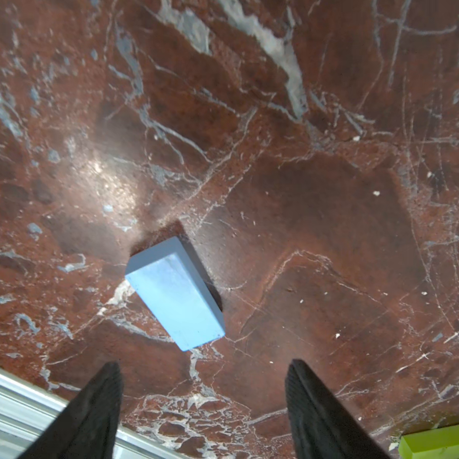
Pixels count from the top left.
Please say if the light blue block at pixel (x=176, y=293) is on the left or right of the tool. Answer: Left
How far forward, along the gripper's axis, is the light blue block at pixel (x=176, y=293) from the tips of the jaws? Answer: 0.040 metres
